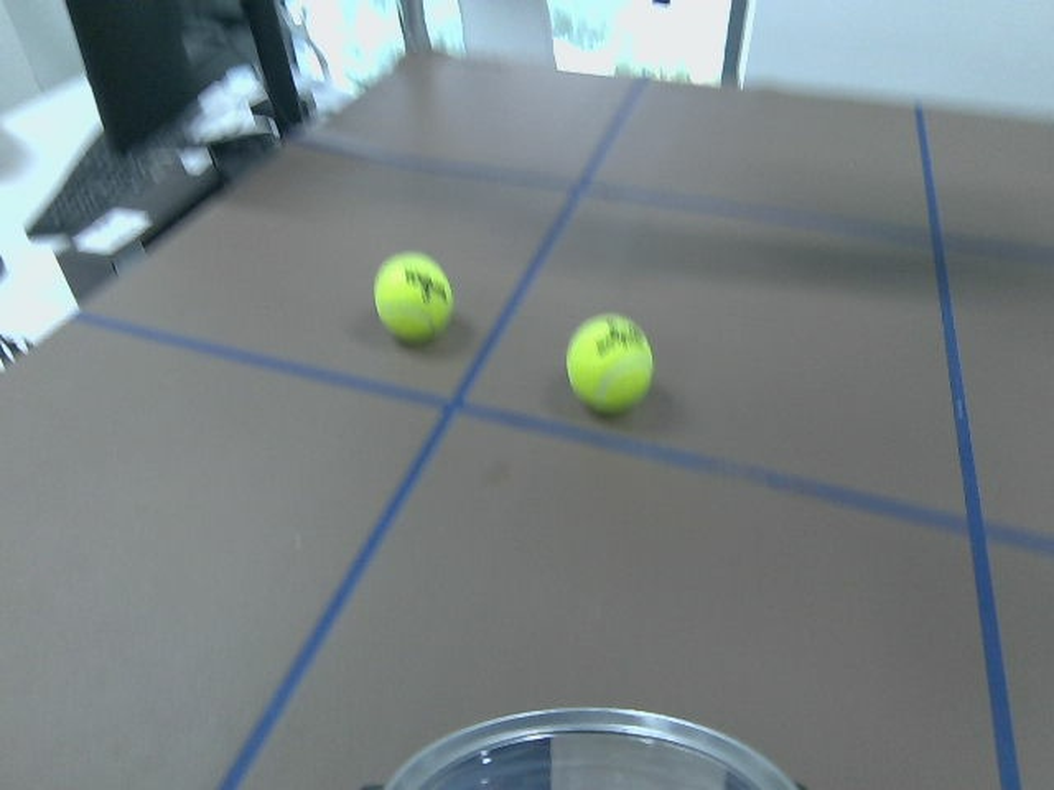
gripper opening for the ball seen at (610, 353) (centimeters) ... 7.0
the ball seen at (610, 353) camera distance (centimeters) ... 60.8
